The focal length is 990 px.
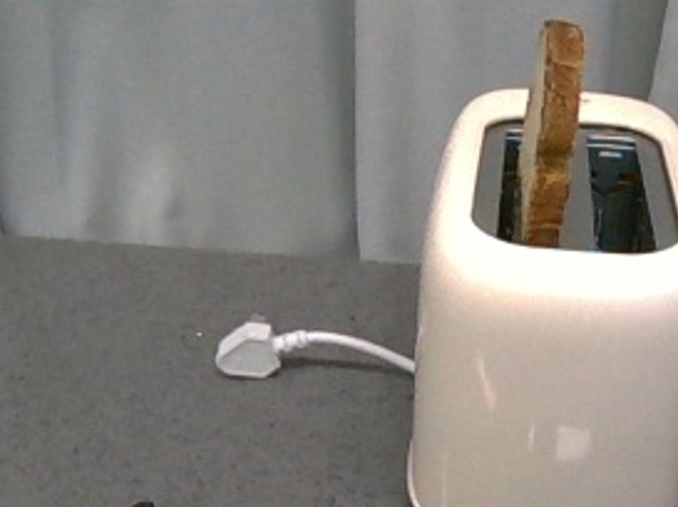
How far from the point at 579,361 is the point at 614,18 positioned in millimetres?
329

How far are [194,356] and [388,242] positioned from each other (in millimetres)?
177

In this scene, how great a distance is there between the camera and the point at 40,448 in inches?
22.26

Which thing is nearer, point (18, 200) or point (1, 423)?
point (1, 423)

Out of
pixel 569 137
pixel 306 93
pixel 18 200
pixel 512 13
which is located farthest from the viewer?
pixel 18 200

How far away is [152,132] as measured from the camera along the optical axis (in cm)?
74.6

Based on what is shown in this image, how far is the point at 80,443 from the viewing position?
22.27 inches

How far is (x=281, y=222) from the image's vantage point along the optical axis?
0.760 meters

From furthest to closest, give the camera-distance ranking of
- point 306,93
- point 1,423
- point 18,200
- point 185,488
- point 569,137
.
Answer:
1. point 18,200
2. point 306,93
3. point 1,423
4. point 185,488
5. point 569,137

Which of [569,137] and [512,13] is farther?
[512,13]

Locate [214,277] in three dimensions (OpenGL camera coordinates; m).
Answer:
(-0.086, -0.018, -0.727)

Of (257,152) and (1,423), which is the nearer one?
(1,423)

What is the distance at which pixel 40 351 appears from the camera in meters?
0.651

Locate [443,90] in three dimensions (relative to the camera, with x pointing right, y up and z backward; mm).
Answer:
(71, 109, -679)

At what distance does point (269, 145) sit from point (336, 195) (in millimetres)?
59

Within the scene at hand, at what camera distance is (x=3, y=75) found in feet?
2.464

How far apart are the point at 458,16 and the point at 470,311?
1.007 ft

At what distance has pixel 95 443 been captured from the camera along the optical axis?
56.5 centimetres

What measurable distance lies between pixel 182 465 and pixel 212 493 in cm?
3.1

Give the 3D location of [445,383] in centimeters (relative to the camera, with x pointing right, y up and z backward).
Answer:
(4.6, -5.7, -42.7)

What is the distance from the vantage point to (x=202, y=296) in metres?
0.706

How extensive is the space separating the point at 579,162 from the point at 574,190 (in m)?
0.033

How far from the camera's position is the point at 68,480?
0.537m
